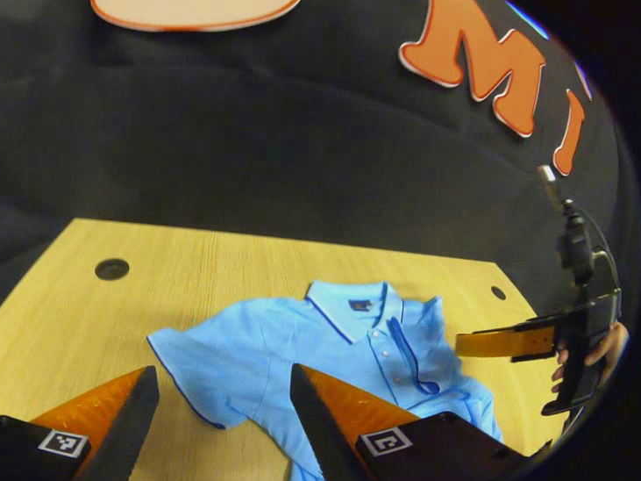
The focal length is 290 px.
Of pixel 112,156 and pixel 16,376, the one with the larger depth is pixel 112,156.
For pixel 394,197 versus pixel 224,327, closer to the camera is pixel 224,327.
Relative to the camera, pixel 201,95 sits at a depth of 290 millimeters.
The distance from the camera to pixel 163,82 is 260 millimeters.
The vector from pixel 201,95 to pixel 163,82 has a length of 54 millimeters.
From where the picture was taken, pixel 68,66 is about 183 millimeters away.
